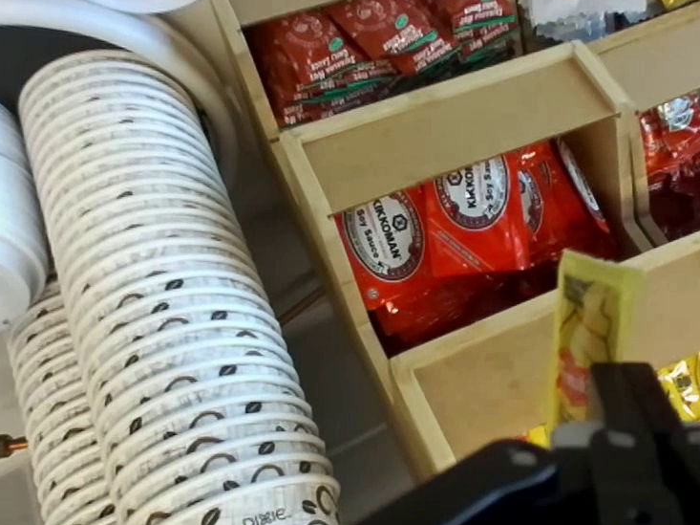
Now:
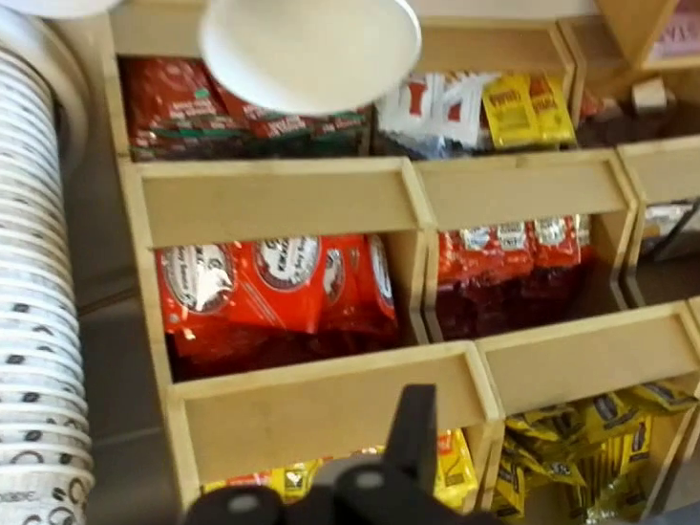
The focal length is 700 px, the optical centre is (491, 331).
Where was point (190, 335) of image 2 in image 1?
[393, 308]
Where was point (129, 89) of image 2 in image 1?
[263, 66]
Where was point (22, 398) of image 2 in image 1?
[245, 410]
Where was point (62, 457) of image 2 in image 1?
[301, 466]
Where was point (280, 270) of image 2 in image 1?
[471, 207]
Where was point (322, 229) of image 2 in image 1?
[506, 145]
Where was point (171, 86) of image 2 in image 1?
[303, 45]
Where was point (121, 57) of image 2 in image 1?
[247, 29]
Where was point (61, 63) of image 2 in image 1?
[191, 60]
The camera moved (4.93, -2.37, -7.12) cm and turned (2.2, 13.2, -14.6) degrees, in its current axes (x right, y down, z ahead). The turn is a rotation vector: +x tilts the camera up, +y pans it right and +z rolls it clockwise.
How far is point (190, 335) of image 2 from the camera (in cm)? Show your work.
Match in image 1: (393, 308)
Lens distortion: small
Without the rotation = (393, 308) rotated by (-2.2, -13.2, 14.6) degrees = (228, 287)
Shift in y = 287 - 335 = -48 px
Pixels from centre = 287 - 331 = -44 px
Depth = (focal length * move down - pixels from centre * move ahead) / shift = (700 * (-2.37) - (-44) * (-7.12)) / (-48) = (-1659 - 313.28) / (-48) = -1972.28 / (-48) = 41.1 cm
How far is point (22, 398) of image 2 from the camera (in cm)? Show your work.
Match in image 1: (245, 410)
Lens distortion: small
Without the rotation = (245, 410) rotated by (-2.2, -13.2, 14.6) degrees = (26, 353)
Shift in y = 353 - 398 = -45 px
Pixels from centre = 353 - 331 = 22 px
Depth = (focal length * move down - pixels from centre * move ahead) / shift = (700 * (-2.37) - 22 * (-7.12)) / (-45) = (-1659 - (-156.64)) / (-45) = -1502.36 / (-45) = 33.4 cm
